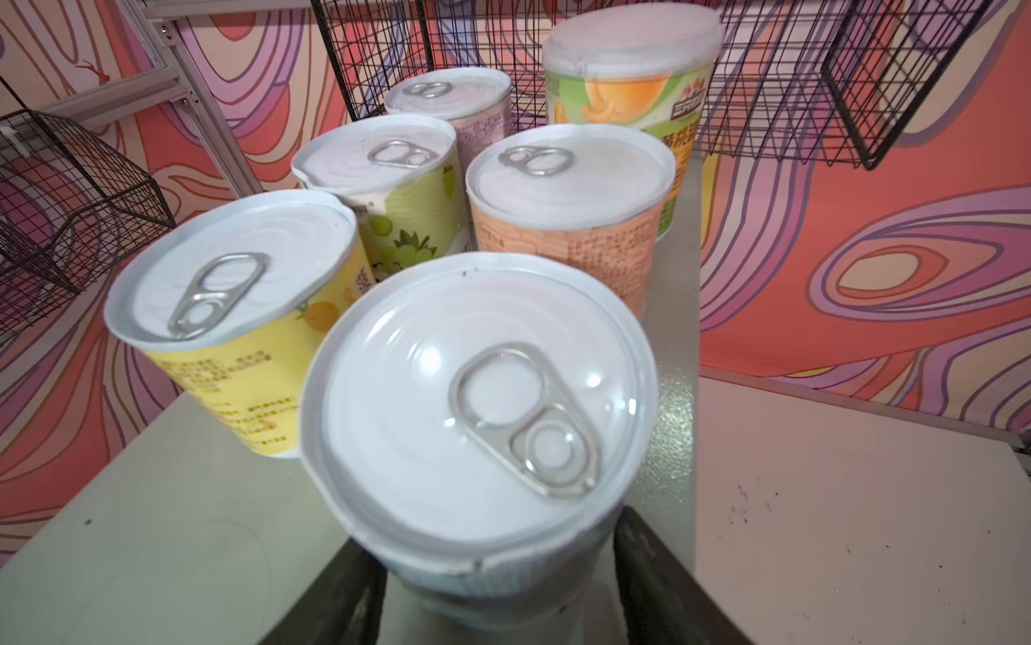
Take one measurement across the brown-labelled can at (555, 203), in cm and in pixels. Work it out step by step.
Real size ≈ 7.0 cm
Endpoints: (466, 182), (657, 227)
Size in the image = √((657 - 466)² + (227 - 182)²) = 196 px
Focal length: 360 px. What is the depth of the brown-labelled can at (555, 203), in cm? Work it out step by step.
Distance = focal length · real size / size in the image = 360 · 7.0 / 196 = 12.9 cm
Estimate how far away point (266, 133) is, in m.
0.595
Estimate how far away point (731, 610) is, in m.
0.366
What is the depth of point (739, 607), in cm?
36.7
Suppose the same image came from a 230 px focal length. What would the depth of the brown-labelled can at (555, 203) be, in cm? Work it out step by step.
Distance = focal length · real size / size in the image = 230 · 7.0 / 196 = 8.2 cm
